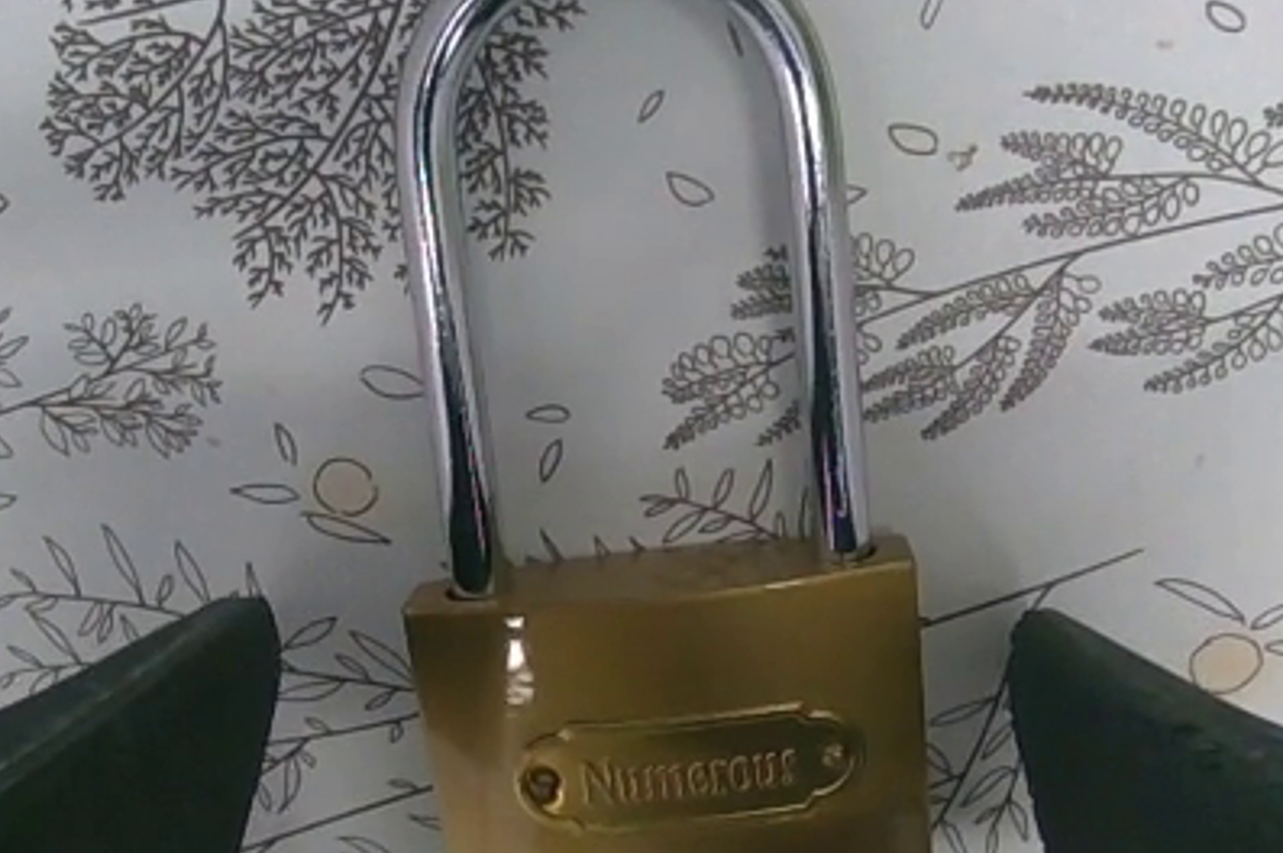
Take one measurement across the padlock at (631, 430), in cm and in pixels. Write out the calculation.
Physical size ≈ 4.8 cm
Opposite edges: (433, 442), (859, 417)
Apparent size = √((859 − 433)² + (442 − 417)²) = 427 px
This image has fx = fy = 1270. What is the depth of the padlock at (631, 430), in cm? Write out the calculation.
Depth = focal length × physical size / apparent size = 1270 × 4.8 / 427 = 14.3 cm
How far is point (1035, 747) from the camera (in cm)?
13.7
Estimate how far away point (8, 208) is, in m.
0.142
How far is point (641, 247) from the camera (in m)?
0.141
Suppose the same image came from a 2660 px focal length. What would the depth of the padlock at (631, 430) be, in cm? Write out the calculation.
Depth = focal length × physical size / apparent size = 2660 × 4.8 / 427 = 29.9 cm
